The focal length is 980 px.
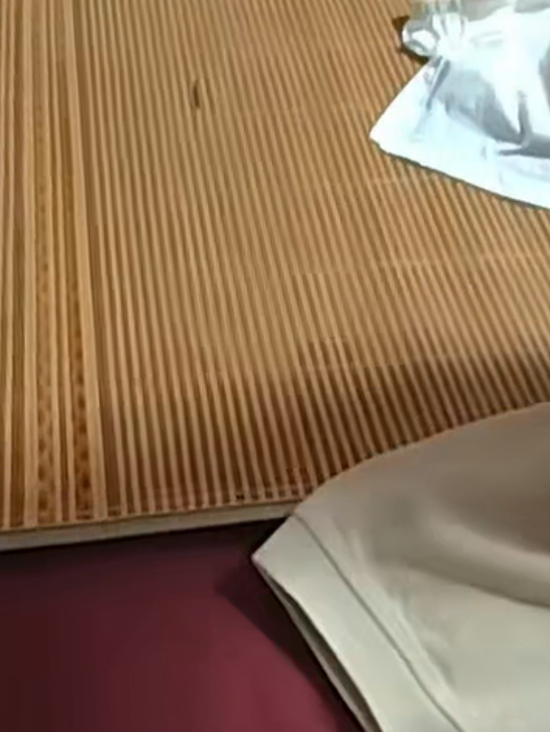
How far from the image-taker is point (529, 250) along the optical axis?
62.1 centimetres

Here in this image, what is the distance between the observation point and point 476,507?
0.51 m

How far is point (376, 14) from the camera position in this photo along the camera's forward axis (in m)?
0.74

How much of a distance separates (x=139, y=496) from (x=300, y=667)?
10.5 cm

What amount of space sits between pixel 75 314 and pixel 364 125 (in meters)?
0.25

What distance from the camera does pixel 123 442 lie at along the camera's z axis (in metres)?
0.51

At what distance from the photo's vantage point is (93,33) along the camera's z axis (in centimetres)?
69.5

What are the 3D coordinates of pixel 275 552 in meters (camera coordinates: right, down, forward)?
(-0.002, 0.083, 0.479)

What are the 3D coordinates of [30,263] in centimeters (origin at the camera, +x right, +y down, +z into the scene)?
(-14.7, -6.1, 57.6)

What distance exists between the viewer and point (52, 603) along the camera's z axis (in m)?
0.46

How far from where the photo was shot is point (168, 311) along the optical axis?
567 mm

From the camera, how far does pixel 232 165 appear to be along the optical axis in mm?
635

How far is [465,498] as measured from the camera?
0.51 metres

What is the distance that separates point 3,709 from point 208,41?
46.5 centimetres

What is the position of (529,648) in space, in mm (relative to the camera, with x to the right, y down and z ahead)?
(111, 122, 491)

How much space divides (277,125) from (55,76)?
166 millimetres

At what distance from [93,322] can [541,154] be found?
32.1cm

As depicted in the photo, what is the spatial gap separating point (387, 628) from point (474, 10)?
451 millimetres
